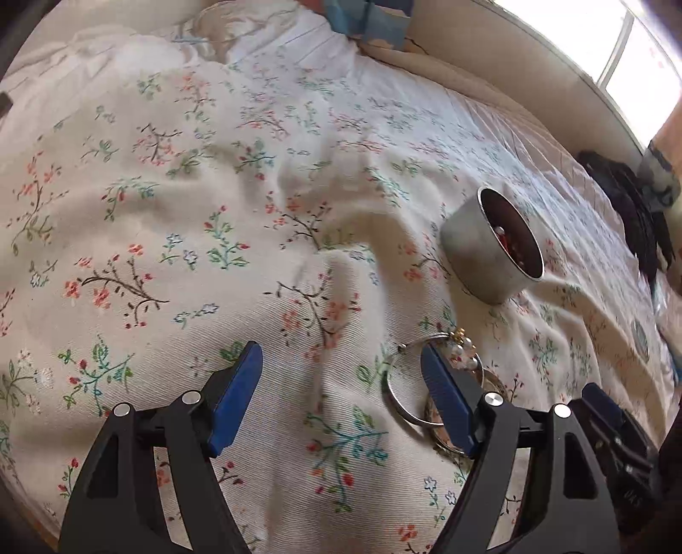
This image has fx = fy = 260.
(1) Camera distance of the spot at (266, 279), in cm? Format: JSON
Solution: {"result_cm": 14.6}
(2) What's the range from the camera to the spot at (297, 208), in cm? Format: JSON
Solution: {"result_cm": 21.0}
(3) Is the camera more than 10 cm away from the spot at (459, 288)? Format: JSON
Solution: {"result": true}
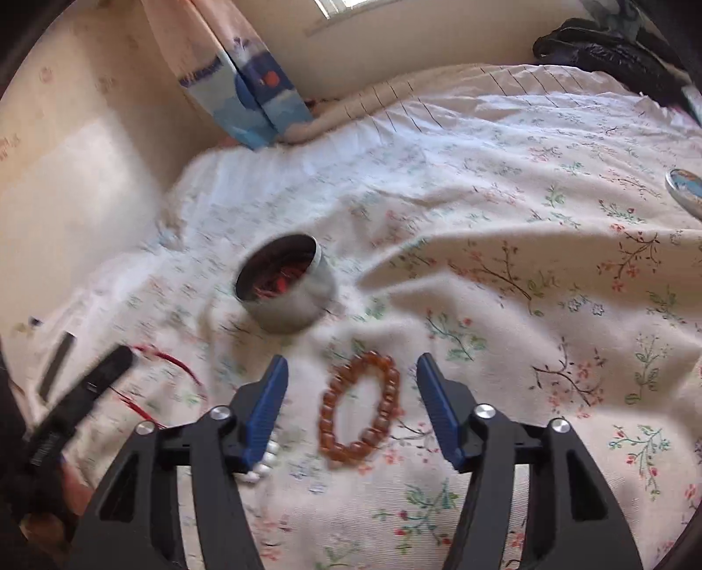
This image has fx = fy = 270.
(4) Camera distance of the spot at (426, 158), in cm? Format: JSON
Solution: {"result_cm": 34.0}
(5) What's the range from the camera to the spot at (374, 472), in cm? Format: JSON
Solution: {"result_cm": 12.4}
(6) Is the camera more than 20 cm away from the spot at (384, 175)? Format: JSON
Solution: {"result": true}
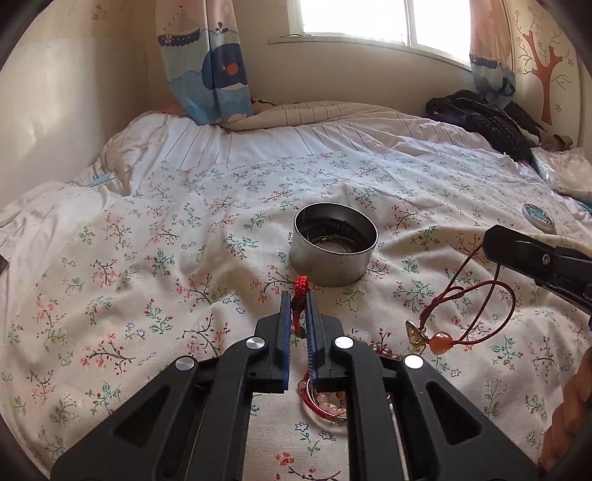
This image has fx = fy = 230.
(7) Camera distance of the spot at (488, 237), in cm? Format: JSON
Solution: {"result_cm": 8.9}
(8) What's the range from the camera to the spot at (256, 230), in cm? Format: JSON
Solution: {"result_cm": 30.6}
(9) Is the camera more than 50 cm away from the spot at (316, 252)? Format: JSON
Solution: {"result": false}
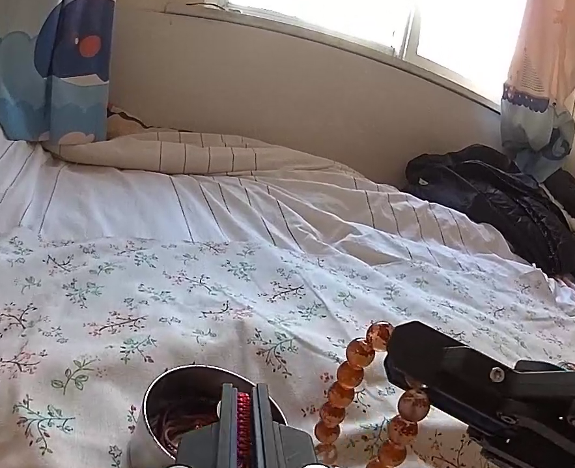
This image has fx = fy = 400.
(10) Camera distance of the spot at (177, 324), in cm? Format: JSON
Solution: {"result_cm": 36.1}
(11) What's the range from the camera to the spot at (110, 222), in cm? Format: JSON
Solution: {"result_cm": 59.5}
(12) Is the camera more than 80 cm away from the spot at (310, 2)? Format: JSON
Solution: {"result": true}
